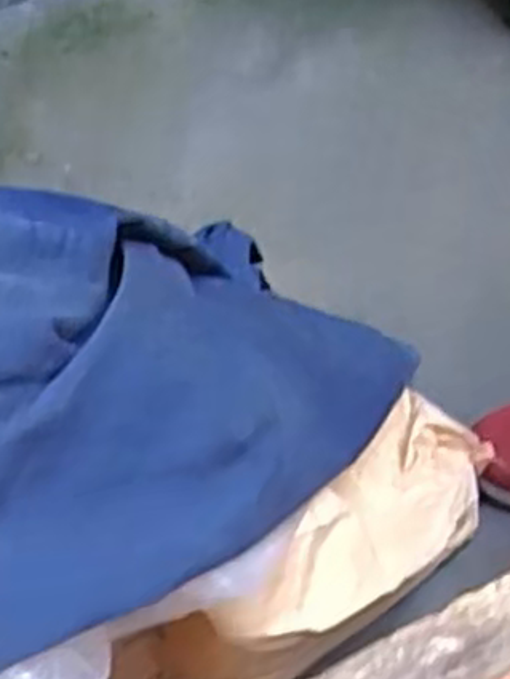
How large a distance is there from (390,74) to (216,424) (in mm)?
750

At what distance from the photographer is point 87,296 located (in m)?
0.505

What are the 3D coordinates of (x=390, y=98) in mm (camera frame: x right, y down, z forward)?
(146, -260, 1152)

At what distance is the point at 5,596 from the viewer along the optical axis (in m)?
0.425

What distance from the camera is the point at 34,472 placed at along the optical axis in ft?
1.445

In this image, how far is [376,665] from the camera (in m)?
0.352

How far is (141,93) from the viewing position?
3.834 feet

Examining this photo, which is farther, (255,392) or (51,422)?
(255,392)

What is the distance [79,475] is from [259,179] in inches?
26.61

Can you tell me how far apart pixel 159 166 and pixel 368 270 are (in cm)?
24.1

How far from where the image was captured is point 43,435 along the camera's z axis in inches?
17.55

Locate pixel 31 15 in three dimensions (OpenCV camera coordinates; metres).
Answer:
(-0.254, -0.371, 1.256)

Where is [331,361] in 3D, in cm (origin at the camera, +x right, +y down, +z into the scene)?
(5.2, 1.5, 73.4)

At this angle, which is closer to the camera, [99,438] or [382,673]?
[382,673]

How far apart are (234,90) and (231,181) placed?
0.133 metres

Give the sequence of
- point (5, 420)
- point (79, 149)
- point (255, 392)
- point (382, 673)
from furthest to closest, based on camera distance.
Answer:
point (79, 149)
point (255, 392)
point (5, 420)
point (382, 673)

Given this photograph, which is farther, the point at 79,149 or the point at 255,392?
the point at 79,149

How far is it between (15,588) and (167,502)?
84 millimetres

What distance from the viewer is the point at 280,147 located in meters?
1.113

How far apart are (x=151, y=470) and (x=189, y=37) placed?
82.5 centimetres

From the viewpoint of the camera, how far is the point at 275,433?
1.882 feet

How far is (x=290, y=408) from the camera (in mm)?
616

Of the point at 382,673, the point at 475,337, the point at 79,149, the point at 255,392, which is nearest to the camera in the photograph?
the point at 382,673
